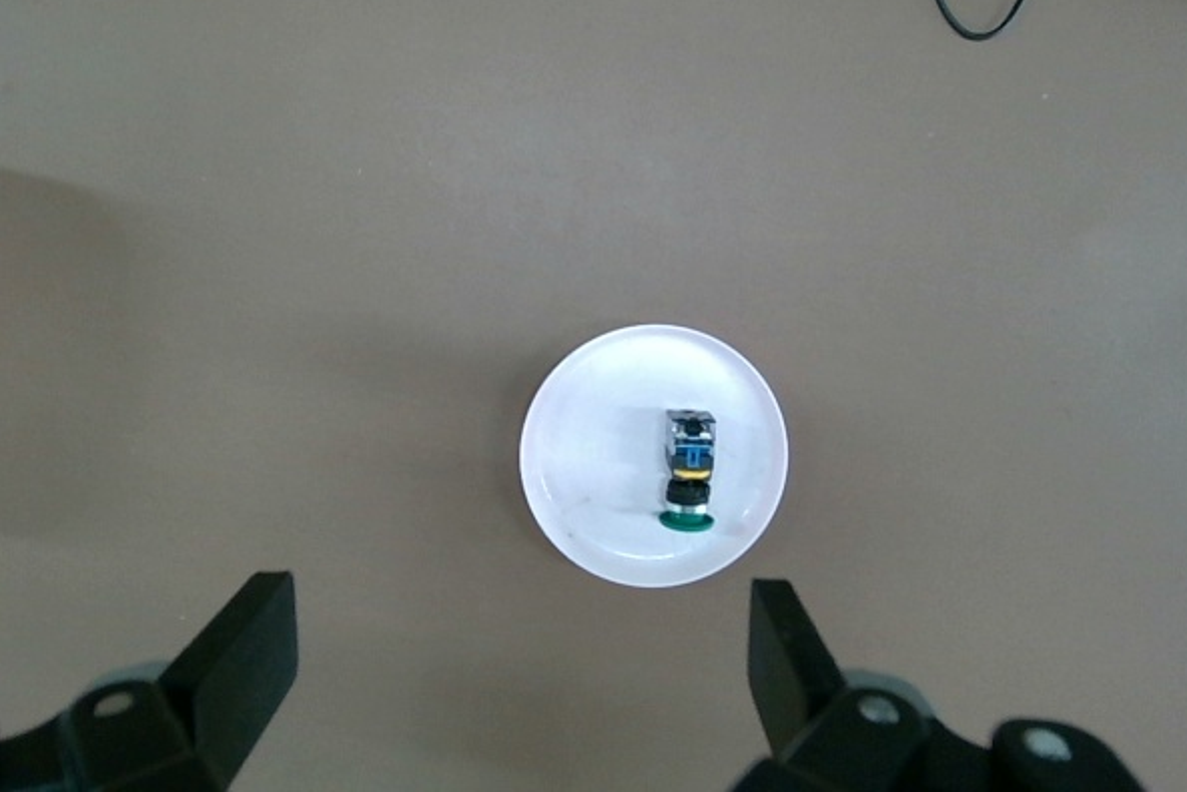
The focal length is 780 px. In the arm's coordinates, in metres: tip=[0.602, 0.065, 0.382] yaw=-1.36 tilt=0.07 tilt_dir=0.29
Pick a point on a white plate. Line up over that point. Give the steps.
White plate: at (596, 472)
Going straight down, the gripper lands at: (563, 374)
Gap right in the picture ~ 0.022 m
Gap up in the picture ~ -0.071 m
Picture right, in the arm's axes = (cos(yaw), sin(yaw)) = (cos(-1.36), sin(-1.36)) = (0.209, -0.978)
Picture up, in the arm's axes = (-sin(yaw), cos(yaw)) = (0.978, 0.209)
Move = gap right * picture right + gap up * picture up = 0.022 * (0.209, -0.978) + (-0.071) * (0.978, 0.209) = (-0.065, -0.036) m
Target = tip + move = (0.602, 0.065) + (-0.065, -0.036) = (0.537, 0.029) m
Distance to move = sqrt((-0.065)**2 + (-0.036)**2) = 0.074 m
Lined up before the move (within 0.02 m)? 0.074 >= 0.02, so no
